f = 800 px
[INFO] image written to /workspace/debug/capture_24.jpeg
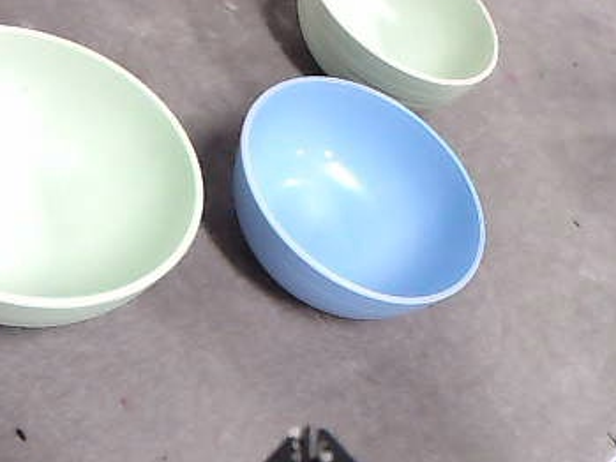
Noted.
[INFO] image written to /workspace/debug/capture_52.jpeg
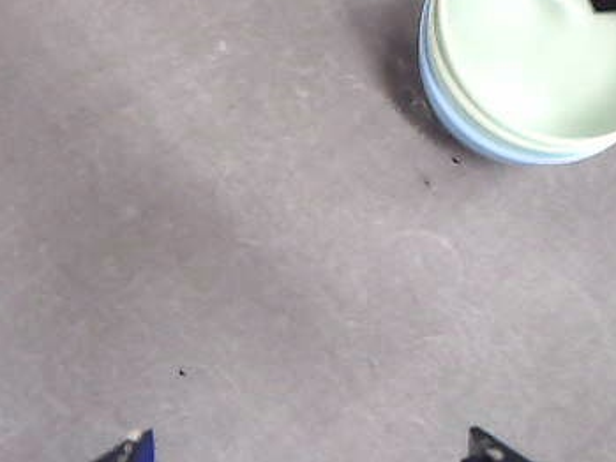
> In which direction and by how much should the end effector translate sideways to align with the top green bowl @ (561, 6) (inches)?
right 6
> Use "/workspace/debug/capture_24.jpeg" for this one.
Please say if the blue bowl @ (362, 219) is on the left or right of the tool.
right
